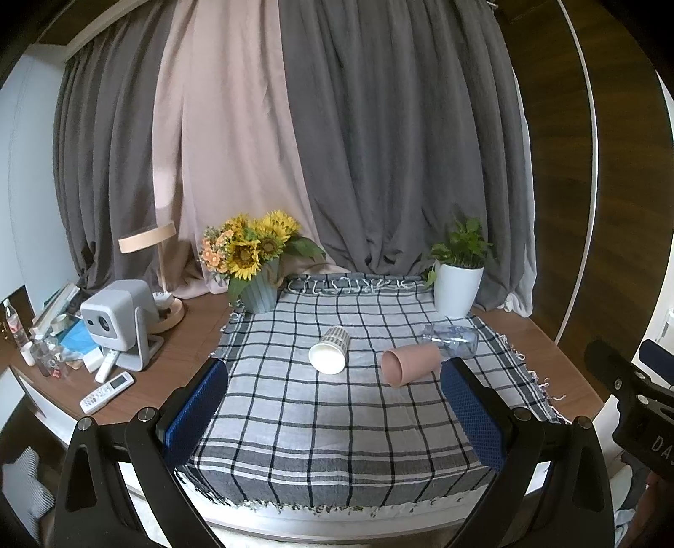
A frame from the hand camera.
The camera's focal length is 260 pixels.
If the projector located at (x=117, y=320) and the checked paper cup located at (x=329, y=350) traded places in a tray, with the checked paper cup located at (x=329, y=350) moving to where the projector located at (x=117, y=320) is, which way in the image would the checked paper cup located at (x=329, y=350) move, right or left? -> left
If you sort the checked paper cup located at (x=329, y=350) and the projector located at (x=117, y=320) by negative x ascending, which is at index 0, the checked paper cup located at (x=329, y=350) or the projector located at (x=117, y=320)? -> the checked paper cup
